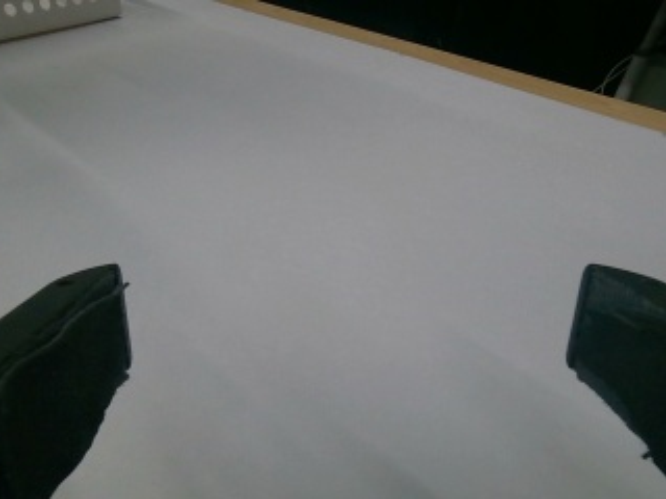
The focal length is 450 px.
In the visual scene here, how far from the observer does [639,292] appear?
75mm

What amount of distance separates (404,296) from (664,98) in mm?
1591

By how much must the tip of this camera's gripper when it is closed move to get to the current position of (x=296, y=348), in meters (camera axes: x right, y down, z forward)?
(-0.015, 0.026, 0.036)

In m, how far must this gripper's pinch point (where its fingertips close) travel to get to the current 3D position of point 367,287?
0.061

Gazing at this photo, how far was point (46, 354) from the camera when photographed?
60 mm

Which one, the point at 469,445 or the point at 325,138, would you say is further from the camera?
the point at 325,138

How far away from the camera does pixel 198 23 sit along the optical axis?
1.430 ft

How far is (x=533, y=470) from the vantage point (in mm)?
124

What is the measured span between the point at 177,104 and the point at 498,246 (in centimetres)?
21.6

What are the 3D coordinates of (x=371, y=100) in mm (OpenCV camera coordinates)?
(26, -101, 308)

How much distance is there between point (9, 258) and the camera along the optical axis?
0.171 meters

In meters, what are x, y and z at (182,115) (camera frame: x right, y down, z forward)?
(-0.094, -0.084, 0.277)

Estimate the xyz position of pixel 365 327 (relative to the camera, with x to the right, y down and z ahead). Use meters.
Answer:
(0.011, 0.027, 0.158)

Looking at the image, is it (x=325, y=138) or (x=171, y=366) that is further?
(x=325, y=138)

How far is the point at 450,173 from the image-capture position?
0.240 meters

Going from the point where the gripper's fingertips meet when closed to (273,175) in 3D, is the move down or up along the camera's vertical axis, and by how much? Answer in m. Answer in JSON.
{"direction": "up", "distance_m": 0.044}

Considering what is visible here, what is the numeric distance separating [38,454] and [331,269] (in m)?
0.128

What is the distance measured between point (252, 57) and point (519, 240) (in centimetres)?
27.0

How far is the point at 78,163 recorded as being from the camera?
0.750ft

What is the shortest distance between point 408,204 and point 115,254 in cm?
13.1

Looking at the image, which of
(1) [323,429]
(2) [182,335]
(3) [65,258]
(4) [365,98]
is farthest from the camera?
(4) [365,98]

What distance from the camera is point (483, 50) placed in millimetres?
1488

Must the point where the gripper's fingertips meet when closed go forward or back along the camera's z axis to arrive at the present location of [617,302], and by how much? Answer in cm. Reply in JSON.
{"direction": "back", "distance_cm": 3.5}

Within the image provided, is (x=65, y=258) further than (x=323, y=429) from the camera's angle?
Yes

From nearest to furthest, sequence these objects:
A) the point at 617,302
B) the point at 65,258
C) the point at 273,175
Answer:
the point at 617,302, the point at 65,258, the point at 273,175

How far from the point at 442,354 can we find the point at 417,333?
0.011 m

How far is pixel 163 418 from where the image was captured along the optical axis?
12.7 centimetres
